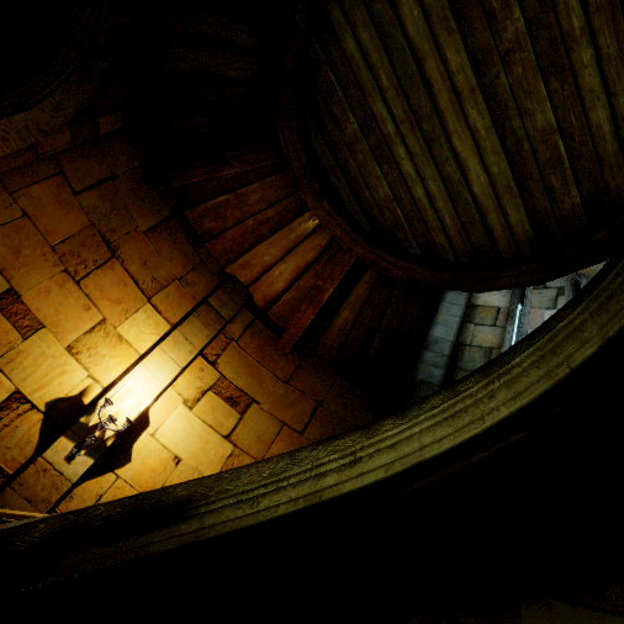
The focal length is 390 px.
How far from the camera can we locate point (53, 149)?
14.8 ft

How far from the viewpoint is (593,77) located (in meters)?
3.13

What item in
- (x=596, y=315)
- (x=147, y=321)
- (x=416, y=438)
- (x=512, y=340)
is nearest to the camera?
(x=416, y=438)

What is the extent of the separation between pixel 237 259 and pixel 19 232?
2.97 m

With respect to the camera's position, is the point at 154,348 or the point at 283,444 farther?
the point at 283,444

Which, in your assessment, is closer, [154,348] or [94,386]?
[94,386]

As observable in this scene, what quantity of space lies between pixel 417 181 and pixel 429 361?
3732 mm

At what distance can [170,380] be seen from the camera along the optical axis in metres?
5.28

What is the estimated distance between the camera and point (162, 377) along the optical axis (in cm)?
522

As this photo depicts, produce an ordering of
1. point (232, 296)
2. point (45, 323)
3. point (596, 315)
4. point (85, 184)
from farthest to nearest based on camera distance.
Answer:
point (232, 296) → point (85, 184) → point (45, 323) → point (596, 315)

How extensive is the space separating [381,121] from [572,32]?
5.05 ft

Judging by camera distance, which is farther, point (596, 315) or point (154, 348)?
point (154, 348)

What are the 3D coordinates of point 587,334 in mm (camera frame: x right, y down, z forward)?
(2171, 186, 3264)

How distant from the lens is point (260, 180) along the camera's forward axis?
5.29 m

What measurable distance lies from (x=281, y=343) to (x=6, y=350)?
3714mm

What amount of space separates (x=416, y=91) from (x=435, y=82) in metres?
0.18

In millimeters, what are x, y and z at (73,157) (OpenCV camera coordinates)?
(-2966, -1913, 4736)

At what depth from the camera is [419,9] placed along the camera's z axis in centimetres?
331

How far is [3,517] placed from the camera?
353cm

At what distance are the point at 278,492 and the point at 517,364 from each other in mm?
2117

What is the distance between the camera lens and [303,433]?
5880 millimetres

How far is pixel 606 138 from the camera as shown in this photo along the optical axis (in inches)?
131

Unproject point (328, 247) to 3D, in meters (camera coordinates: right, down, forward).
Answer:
(0.22, -0.88, 5.46)
